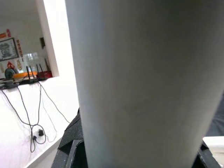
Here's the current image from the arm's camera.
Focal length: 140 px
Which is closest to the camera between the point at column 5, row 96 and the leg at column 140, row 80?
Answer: leg at column 140, row 80
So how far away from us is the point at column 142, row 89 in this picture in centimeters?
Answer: 5.0
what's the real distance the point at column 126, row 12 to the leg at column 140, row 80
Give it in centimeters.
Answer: 2.3
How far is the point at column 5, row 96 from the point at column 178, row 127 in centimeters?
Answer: 139.5
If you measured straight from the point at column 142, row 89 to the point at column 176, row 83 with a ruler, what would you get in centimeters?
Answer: 1.2
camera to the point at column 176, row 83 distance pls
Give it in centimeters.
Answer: 4.9
